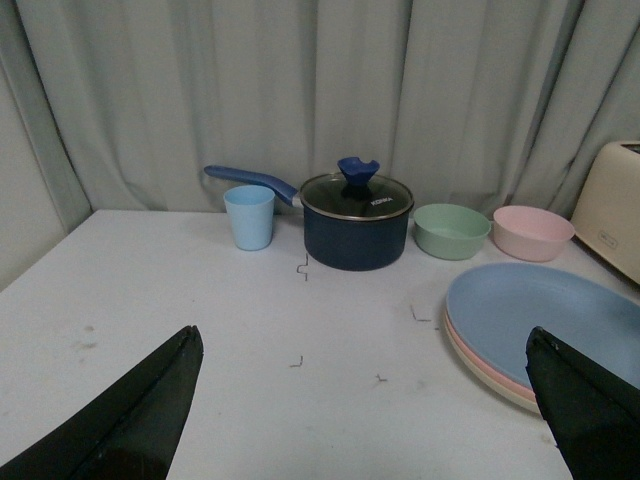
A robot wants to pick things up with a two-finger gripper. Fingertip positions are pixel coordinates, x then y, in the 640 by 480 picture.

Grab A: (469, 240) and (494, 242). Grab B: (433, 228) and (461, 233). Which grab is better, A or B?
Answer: A

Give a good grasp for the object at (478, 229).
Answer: [[462, 236], [497, 241]]

